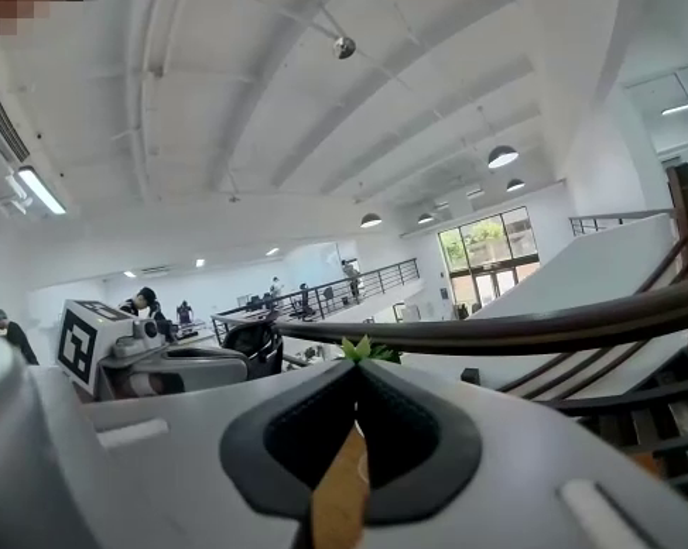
[request] Find the real distance, not the image one, between the spot at pixel x=366, y=143 and the spot at pixel x=396, y=222. I need it in cm.
[reply] 316
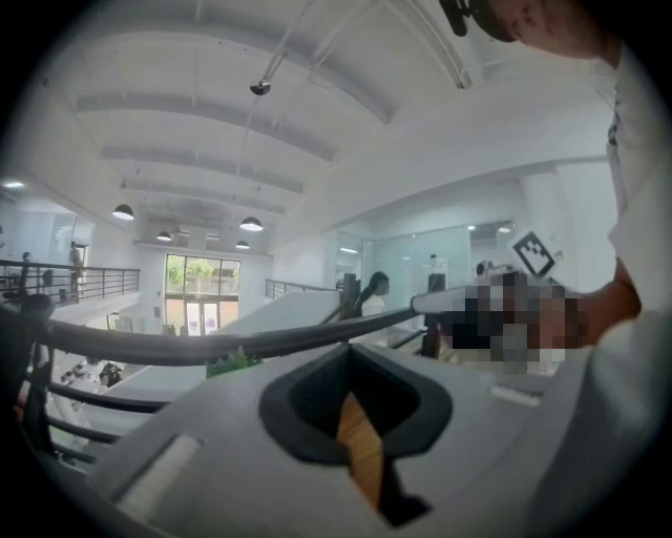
[request] Find the real distance, not the image one, between the spot at pixel x=410, y=215 and the spot at pixel x=223, y=163. I need it in cm.
[reply] 483
